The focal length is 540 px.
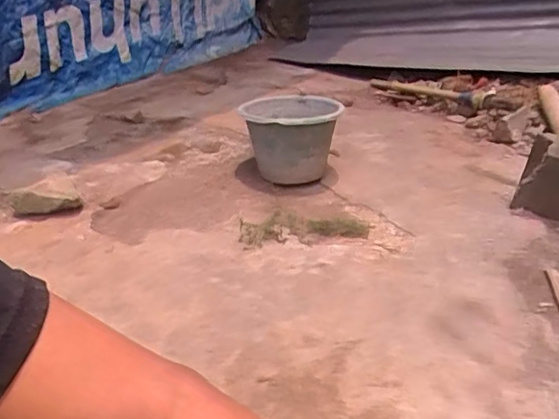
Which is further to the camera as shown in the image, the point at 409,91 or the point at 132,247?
the point at 409,91

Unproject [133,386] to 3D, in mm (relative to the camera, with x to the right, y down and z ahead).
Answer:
(-72, 87, 266)

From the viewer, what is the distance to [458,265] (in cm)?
114.5

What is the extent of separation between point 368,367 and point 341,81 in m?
1.476

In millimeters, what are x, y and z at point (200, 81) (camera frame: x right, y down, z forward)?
(-297, -484, 2032)

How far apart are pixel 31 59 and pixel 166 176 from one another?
2.069 feet

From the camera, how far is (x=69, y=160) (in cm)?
143.1

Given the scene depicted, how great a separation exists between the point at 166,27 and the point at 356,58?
0.859 meters

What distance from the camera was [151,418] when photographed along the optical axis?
266 mm

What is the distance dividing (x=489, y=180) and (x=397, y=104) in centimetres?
54.9

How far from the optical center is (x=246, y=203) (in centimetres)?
136.1

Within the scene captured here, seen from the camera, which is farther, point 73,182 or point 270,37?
point 270,37

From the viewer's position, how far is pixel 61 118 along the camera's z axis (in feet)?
5.446

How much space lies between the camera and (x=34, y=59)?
5.415ft

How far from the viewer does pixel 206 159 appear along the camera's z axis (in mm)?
1510

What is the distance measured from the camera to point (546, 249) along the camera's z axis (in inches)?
47.62

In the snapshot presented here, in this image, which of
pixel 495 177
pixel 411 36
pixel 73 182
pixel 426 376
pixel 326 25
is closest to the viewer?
pixel 426 376

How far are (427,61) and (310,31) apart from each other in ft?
1.881

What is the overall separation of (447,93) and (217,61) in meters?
0.919

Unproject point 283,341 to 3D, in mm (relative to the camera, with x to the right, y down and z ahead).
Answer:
(7, 230, 936)

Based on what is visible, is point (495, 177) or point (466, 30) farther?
point (466, 30)

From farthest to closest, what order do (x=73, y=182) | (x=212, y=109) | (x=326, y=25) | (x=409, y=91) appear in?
1. (x=326, y=25)
2. (x=409, y=91)
3. (x=212, y=109)
4. (x=73, y=182)

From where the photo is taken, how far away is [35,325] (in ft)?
0.830
